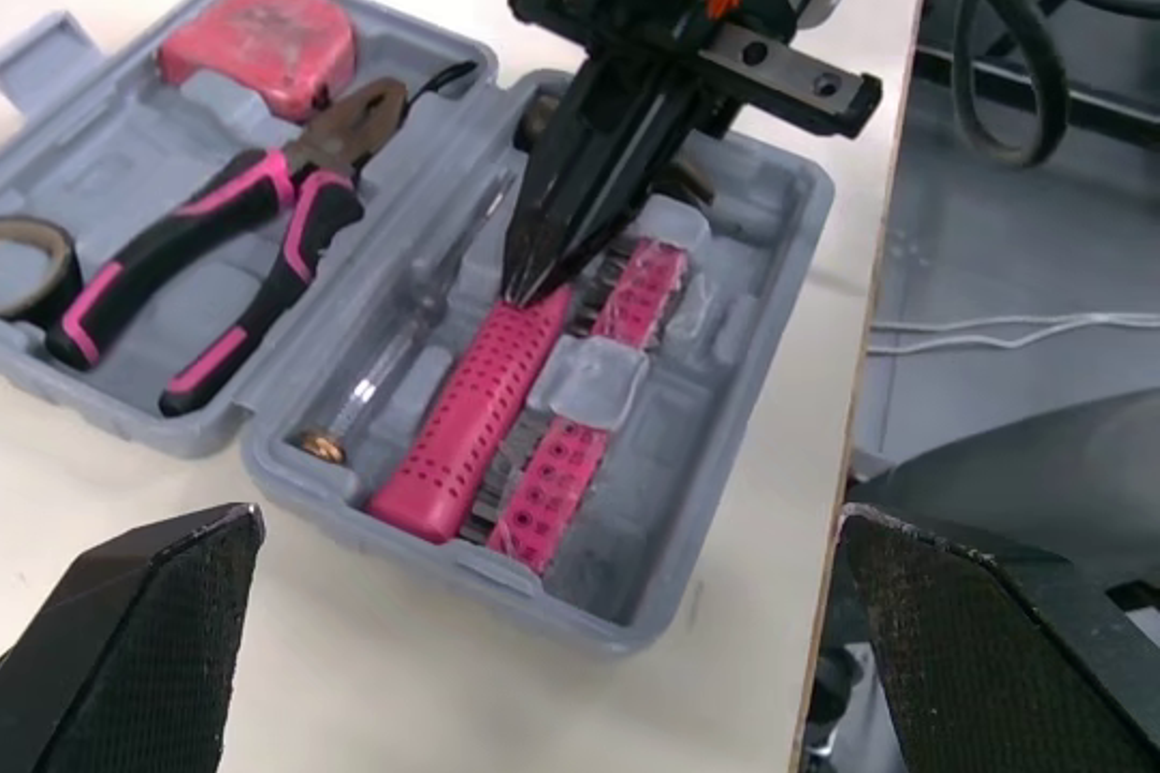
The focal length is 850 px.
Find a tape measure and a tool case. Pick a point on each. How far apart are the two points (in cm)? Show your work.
Tape measure: pixel (258, 50), depth ≈ 30.5 cm
Tool case: pixel (742, 295), depth ≈ 27.2 cm
Difference across the image ≈ 18.9 cm
Depth difference = 30.5 − 27.2 = 3.3 cm
Distance = √(difference across the image² + depth difference²) = √(18.9² + 3.3²) = 19.2 cm
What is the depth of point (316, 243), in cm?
26.5
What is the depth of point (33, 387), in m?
0.237
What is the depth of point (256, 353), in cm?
24.1
